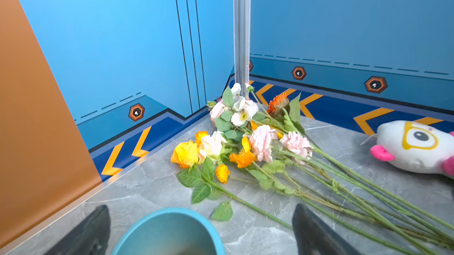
Q1. Does reaching the orange bloom at [245, 158] mean moving the hand left or right?
(a) left
(b) right
A1. b

Q2. Is the blue vase at [172, 245] less than 15 centimeters from where the fingers end?
(a) No
(b) Yes
A2. b

